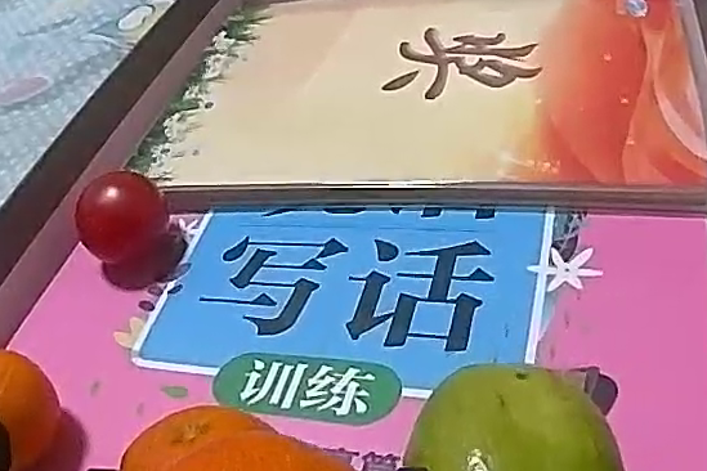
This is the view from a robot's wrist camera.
[request] If the gripper traveled in a straight line from the camera to each object, which trip would be shorter, the red tomato near x=124, y=218 or the green fruit near x=517, y=451?
[reply] The green fruit
[request] With 12 o'clock as straight ahead, which is closer to the direction of the green fruit near x=517, y=451 for a viewer in front of the camera looking back at it: 3 o'clock or 9 o'clock?
[reply] 9 o'clock
[request] A box must be placed so both the green fruit near x=517, y=451 and the red tomato near x=124, y=218 are to its left in the image. Which one should it sit just beside, the green fruit near x=517, y=451 or the red tomato near x=124, y=218?
[reply] The green fruit
